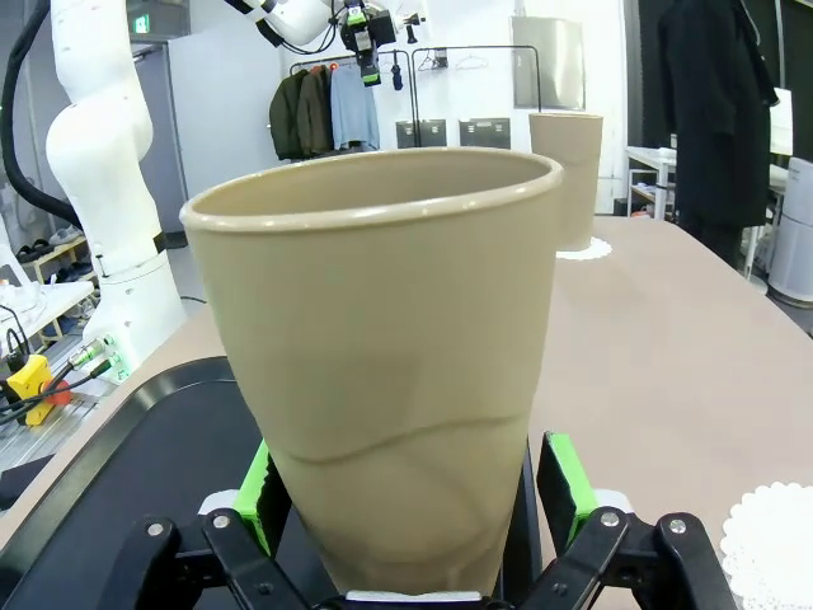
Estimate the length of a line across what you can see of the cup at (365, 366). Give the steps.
Actual size: about 6.0 cm
Opposite edges: (228, 358), (537, 376)
Apparent size = sqrt((537 - 228)^2 + (376 - 358)^2) = 310 px
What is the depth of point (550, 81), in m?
3.383
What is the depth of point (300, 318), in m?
0.066
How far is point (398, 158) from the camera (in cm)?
11.6
